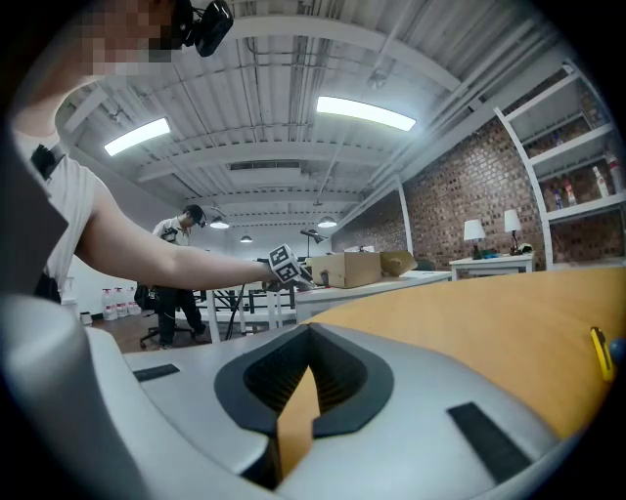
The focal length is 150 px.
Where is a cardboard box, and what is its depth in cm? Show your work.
Position in the image: (348, 270)
Edges: (345, 253), (345, 287)
Apparent size = 287 - 253 = 34 px
True size: about 12.5 cm
Depth = focal length * true size / apparent size = 150 * 12.5 / 34 = 55.1 cm
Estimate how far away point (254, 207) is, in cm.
430.2
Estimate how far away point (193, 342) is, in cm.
126.5
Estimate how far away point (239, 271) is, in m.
0.368
